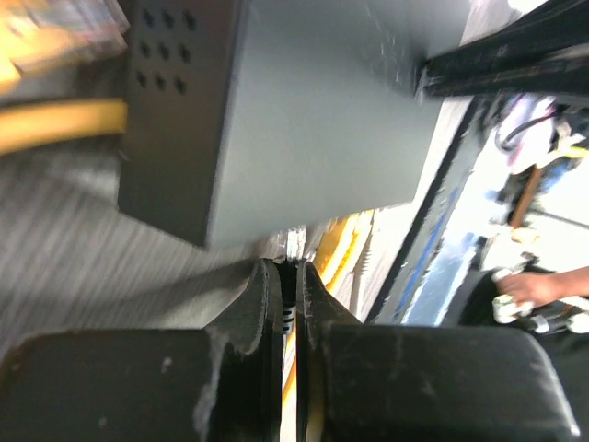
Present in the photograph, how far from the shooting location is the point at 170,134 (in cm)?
6.3

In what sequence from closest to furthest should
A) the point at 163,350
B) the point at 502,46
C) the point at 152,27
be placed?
the point at 163,350 → the point at 152,27 → the point at 502,46

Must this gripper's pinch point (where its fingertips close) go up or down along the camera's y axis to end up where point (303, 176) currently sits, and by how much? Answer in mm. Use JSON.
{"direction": "up", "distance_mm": 29}

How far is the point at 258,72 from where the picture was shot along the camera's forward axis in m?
0.061

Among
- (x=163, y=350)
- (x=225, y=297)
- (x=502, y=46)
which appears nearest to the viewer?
(x=163, y=350)

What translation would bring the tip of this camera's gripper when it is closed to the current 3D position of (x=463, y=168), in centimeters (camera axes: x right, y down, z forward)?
(19.8, -8.2, 26.8)

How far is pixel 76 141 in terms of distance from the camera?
0.253 feet

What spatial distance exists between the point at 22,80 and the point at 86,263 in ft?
0.141

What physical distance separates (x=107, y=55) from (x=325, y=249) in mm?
106

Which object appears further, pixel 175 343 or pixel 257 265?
pixel 257 265

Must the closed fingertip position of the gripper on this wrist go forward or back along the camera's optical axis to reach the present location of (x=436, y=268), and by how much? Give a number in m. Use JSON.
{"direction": "forward", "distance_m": 0.351}

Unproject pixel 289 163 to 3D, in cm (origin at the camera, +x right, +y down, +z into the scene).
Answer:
(-0.1, -1.3, 7.6)

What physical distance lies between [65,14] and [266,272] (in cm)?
8.8

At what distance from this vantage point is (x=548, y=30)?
4.04 inches

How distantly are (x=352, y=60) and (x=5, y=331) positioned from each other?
0.331 ft

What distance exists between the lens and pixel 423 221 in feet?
1.194

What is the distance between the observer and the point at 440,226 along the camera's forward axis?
419 mm

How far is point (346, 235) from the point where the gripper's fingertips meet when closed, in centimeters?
2.9

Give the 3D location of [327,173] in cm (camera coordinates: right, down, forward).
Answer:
(0.8, -1.3, 9.2)

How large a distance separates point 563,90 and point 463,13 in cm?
7.5

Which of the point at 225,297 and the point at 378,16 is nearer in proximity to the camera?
the point at 378,16

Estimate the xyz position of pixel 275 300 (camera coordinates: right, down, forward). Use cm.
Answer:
(-0.5, 2.1, 10.0)

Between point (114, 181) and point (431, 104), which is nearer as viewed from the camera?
point (114, 181)

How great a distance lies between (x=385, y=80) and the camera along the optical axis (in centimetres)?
10.6

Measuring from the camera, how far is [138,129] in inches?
2.60

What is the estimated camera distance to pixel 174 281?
0.115 meters

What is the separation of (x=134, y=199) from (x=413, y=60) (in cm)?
10.2
